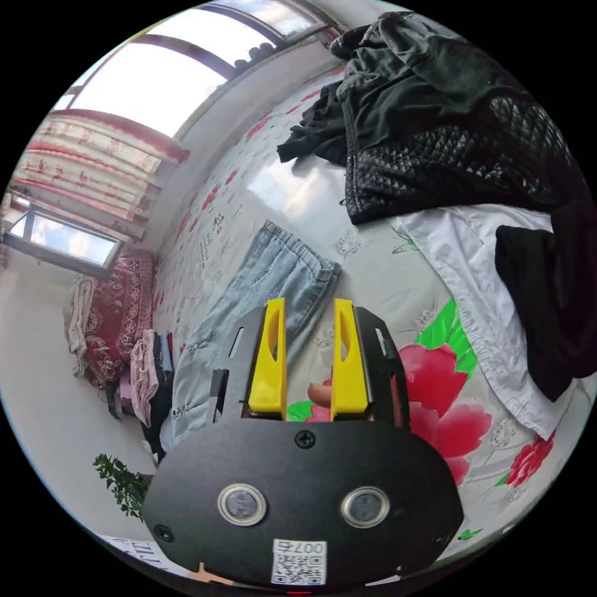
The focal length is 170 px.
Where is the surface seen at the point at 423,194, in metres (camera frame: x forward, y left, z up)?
(0.169, -0.170, 0.147)

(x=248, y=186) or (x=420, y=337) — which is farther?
(x=248, y=186)

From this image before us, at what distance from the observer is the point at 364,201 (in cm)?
22.8

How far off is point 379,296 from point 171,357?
82.5cm

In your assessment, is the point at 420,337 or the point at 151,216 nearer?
the point at 420,337

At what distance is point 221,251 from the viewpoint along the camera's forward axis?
1.695ft

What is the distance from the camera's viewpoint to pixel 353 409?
5.9 centimetres

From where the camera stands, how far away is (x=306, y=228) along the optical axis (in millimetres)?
313

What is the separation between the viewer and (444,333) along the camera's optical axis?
5.89 inches

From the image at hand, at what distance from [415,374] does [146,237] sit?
2.06 meters

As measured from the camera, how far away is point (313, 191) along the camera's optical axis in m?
0.33

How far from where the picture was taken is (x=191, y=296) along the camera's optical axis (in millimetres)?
606

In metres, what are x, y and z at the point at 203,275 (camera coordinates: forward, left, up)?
(0.569, 0.332, 0.109)

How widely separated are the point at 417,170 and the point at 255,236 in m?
0.36

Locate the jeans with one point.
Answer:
[248, 298]

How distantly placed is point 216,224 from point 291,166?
0.39m

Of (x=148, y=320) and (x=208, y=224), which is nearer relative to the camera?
(x=208, y=224)

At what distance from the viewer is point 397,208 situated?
0.20m

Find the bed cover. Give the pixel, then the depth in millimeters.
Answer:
[436,385], 142 millimeters

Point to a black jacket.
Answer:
(448, 136)
